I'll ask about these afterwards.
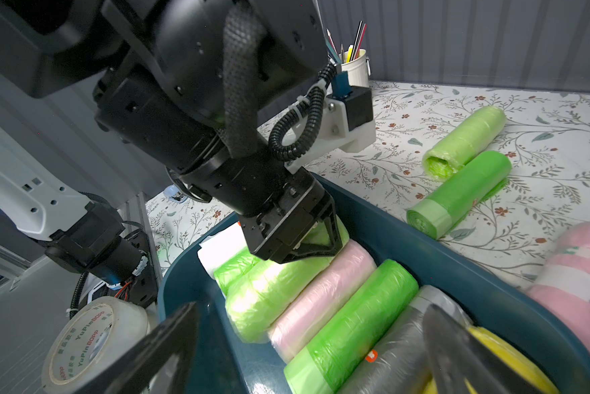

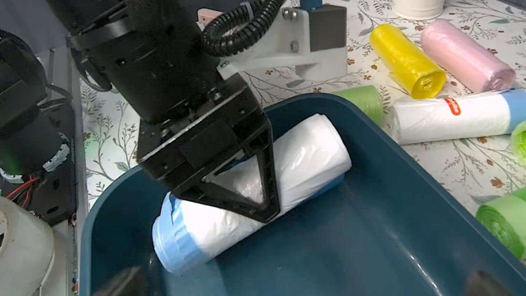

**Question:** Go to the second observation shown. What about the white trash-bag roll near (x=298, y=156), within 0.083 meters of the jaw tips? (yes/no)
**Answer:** No

